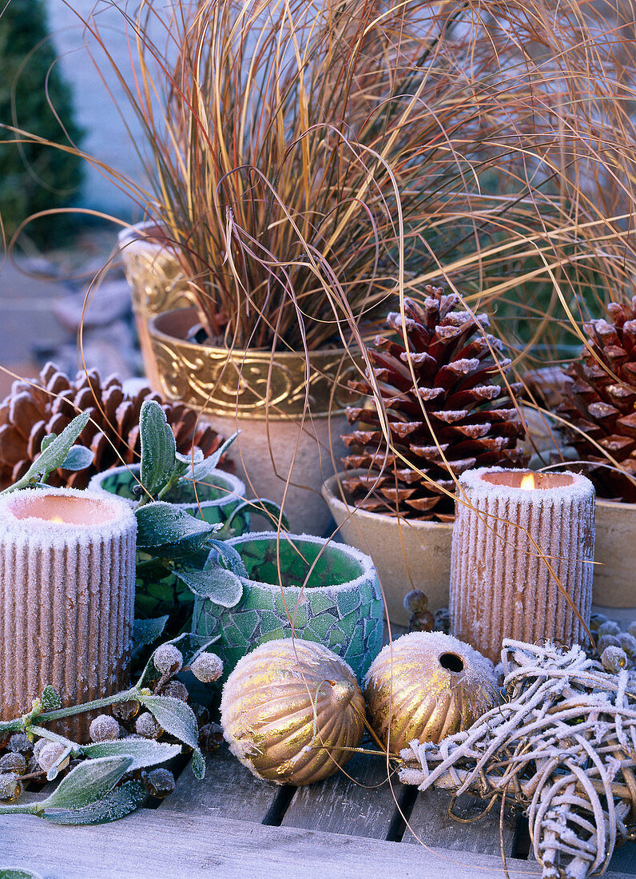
How much more remote from the camera is the gold rimmed planter near [263, 411] than the wooden plank near [347, 801]?
1. 369 mm 2. 222 mm
-> 2
For the ribbed gold bauble near [292, 712] and the large pine cone near [444, 410], whose distance to the camera is larger?
1. the large pine cone 2. the ribbed gold bauble
-> 1
In this image, is the frosted pillar candle near [522, 557] over 2000 mm away from the camera?
1. Yes 2. No
-> 2
Estimate the distance between the camera and the surface at [541, 527].
1. 722 mm 2. 1492 mm 3. 3084 mm
-> 1
